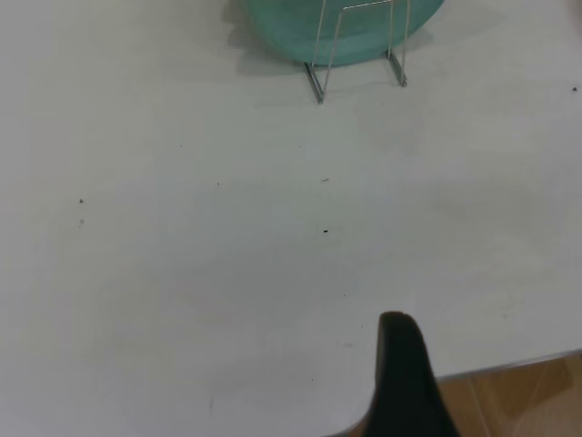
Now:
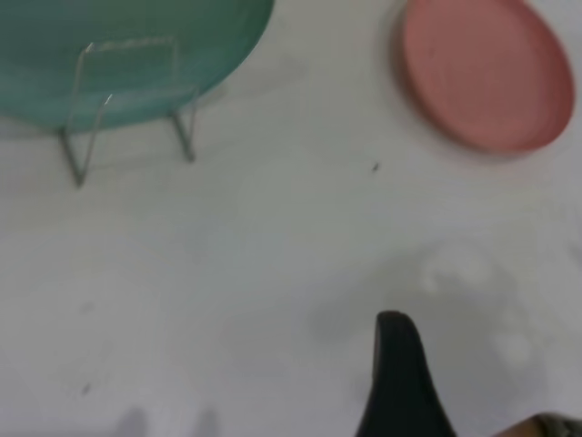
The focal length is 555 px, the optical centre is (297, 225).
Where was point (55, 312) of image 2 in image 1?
[300, 185]
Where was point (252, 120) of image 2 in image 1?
[455, 57]
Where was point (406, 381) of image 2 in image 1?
on the gripper
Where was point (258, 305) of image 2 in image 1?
[459, 193]
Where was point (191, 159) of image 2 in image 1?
[403, 87]
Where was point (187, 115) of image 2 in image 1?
[400, 54]
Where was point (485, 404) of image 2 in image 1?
out of view
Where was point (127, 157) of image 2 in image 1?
[354, 85]
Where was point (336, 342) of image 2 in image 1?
[534, 227]
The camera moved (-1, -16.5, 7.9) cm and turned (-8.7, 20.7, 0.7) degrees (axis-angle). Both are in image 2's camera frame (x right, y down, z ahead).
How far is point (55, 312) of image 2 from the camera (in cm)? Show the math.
In image 1: (300, 185)
Lens distortion: small
With the camera's turn undone = (300, 185) rotated by (8.7, -20.7, -0.7) degrees = (87, 93)
Shift in y = 93 − 312 = -219 px
Pixels from centre = 93 − 225 = -132 px
Depth = (focal length × move down − pixels from centre × move ahead) / shift = (555 × (-16.5) − (-132) × 7.9) / (-219) = (-9157.5 − (-1042.8)) / (-219) = -8114.7 / (-219) = 37.1 cm
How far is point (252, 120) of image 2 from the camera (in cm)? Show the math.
In image 1: (455, 57)
Lens distortion: small
With the camera's turn undone = (455, 57) rotated by (8.7, -20.7, -0.7) degrees = (250, -34)
Shift in y = -34 − 120 = -154 px
Pixels from centre = -34 − 225 = -259 px
Depth = (focal length × move down − pixels from centre × move ahead) / shift = (555 × (-16.5) − (-259) × 7.9) / (-154) = (-9157.5 − (-2046.1)) / (-154) = -7111.4 / (-154) = 46.2 cm
